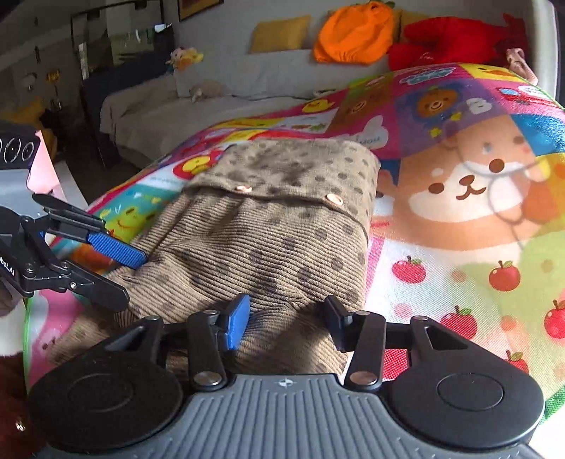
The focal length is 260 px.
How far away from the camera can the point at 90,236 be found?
188 mm

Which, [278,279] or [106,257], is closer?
[278,279]

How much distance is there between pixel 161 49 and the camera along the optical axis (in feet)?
6.118

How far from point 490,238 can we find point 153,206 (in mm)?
392

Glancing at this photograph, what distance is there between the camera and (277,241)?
0.180m

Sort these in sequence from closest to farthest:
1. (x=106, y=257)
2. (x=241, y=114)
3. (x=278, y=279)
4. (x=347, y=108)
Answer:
(x=278, y=279) → (x=106, y=257) → (x=347, y=108) → (x=241, y=114)

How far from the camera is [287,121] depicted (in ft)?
2.468

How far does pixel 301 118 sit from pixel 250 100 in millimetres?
686

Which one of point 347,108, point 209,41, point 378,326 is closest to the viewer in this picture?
point 378,326

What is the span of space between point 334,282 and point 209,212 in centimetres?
12.4

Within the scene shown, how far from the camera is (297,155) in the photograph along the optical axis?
11.65 inches

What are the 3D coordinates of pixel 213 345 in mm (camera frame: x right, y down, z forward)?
(-22, 32, 74)

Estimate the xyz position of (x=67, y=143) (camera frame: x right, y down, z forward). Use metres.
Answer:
(-3.141, -1.397, 2.637)

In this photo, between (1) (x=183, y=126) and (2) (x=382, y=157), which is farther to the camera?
(1) (x=183, y=126)

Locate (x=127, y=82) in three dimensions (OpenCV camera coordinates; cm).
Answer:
(-137.1, -137.1, 167.3)

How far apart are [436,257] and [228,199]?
0.198 metres

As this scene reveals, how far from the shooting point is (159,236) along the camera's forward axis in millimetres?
229

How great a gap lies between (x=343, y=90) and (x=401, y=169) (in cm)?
64.1

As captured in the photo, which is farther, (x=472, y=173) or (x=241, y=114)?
(x=241, y=114)

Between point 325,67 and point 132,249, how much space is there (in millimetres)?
1173

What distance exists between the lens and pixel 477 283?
175mm

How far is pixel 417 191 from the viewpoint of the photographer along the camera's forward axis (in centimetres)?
29.9

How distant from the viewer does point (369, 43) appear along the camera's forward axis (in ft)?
2.773
